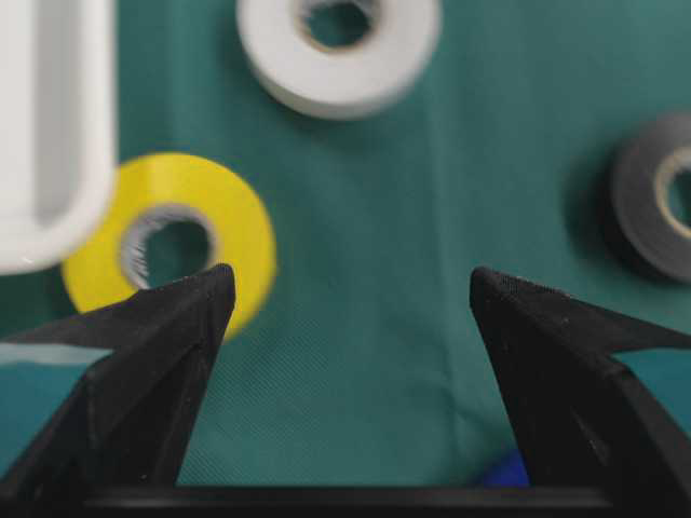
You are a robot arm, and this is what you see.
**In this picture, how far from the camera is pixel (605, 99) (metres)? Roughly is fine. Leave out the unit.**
0.28

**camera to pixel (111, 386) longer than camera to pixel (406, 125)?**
No.

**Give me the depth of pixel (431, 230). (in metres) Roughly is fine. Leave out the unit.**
0.27

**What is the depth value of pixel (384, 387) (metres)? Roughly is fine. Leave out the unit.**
0.26

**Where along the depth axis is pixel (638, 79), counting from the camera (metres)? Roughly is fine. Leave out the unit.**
0.29

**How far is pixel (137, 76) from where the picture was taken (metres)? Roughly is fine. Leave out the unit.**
0.28

